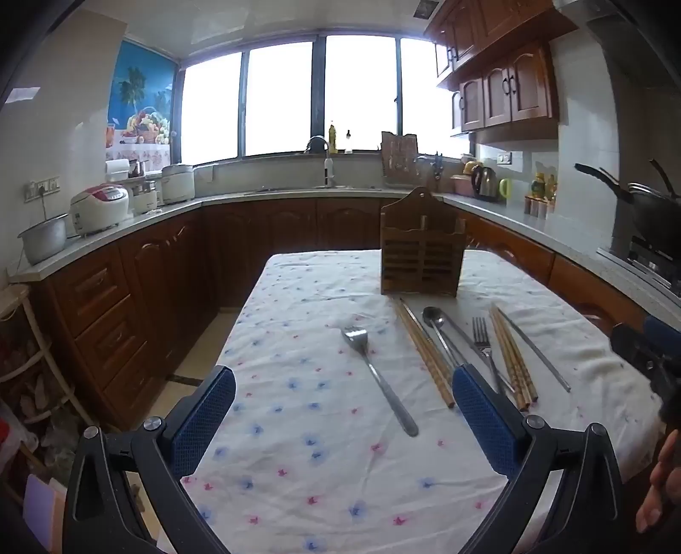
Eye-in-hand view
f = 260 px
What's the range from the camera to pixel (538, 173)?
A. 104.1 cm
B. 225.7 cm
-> A. 104.1 cm
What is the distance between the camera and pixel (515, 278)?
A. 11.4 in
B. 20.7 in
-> B. 20.7 in
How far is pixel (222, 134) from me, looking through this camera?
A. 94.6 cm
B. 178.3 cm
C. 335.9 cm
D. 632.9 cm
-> B. 178.3 cm
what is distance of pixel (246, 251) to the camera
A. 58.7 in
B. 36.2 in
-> A. 58.7 in
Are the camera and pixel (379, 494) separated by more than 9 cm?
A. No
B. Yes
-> B. Yes
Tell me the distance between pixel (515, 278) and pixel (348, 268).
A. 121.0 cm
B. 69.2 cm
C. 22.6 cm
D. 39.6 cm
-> D. 39.6 cm
